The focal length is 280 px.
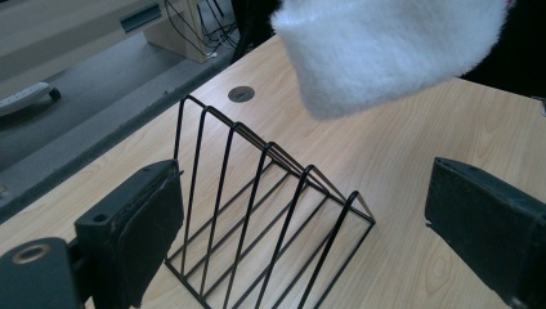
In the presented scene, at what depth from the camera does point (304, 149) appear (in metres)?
0.41

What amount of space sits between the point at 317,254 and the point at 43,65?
131.0 cm

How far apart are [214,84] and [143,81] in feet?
4.16

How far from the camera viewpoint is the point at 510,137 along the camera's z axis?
1.333 ft

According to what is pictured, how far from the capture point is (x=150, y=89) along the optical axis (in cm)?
155.0

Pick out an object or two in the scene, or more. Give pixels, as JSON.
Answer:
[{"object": "hat", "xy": [386, 52]}, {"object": "rack", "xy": [258, 213]}]

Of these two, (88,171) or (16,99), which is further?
(16,99)

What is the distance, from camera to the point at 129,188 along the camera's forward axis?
7.0 centimetres

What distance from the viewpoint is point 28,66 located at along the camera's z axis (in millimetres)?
1054

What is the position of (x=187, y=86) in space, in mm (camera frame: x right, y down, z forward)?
(-478, -378, 1551)

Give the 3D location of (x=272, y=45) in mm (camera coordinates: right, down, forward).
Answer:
(-2, -243, 622)

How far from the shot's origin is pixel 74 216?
0.36 meters

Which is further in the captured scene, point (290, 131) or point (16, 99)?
point (16, 99)

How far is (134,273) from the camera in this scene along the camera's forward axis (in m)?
0.07

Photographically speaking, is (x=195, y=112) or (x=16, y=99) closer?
(x=195, y=112)

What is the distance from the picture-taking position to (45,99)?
5.077 ft

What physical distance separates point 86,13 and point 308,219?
1.30 meters

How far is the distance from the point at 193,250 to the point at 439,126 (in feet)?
1.30
